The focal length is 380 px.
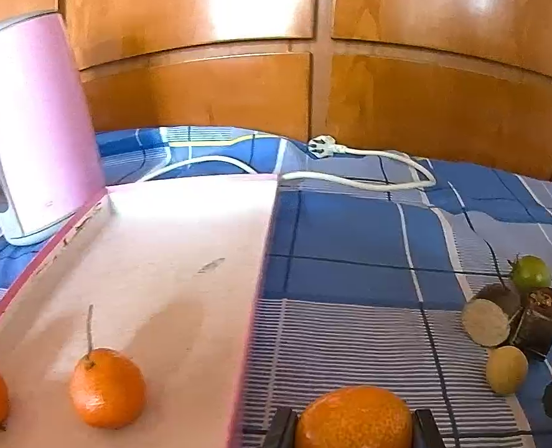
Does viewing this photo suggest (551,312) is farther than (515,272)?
No

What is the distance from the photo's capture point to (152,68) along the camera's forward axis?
1.626 ft

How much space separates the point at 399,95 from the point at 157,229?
352 mm

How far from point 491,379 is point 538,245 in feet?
0.702

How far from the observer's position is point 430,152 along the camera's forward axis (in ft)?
1.680

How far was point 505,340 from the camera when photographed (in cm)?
19.1

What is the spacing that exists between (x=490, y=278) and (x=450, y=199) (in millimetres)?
134

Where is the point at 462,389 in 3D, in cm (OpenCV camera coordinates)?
(9.9, 8.6, 17.2)

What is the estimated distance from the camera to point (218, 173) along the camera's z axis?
0.463m

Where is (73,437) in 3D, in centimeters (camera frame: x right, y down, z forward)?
(-11.0, 9.7, 15.4)

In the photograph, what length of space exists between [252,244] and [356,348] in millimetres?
127

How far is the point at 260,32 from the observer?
46.5cm

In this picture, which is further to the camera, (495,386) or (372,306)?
(372,306)

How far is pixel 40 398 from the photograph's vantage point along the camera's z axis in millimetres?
176

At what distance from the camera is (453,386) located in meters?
0.174

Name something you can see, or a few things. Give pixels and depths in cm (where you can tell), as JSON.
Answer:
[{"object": "pink tray", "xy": [156, 284], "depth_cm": 26.6}, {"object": "pink kettle", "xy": [38, 128]}]

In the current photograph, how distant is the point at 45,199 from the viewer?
34.5 centimetres

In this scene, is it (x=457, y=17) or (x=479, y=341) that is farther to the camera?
(x=457, y=17)
